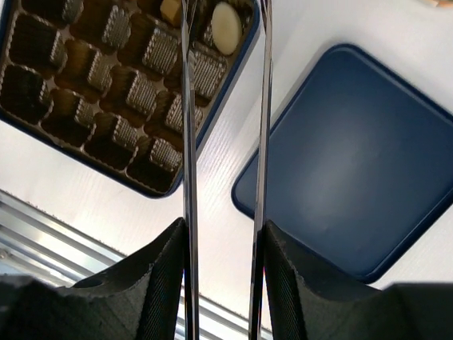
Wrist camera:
[request] How far is it from the fingertips to the blue lid, in centimeters? A rough figure will do. Tell me briefly.
[reply] The gap from the gripper tips to the blue lid is around 21 centimeters.
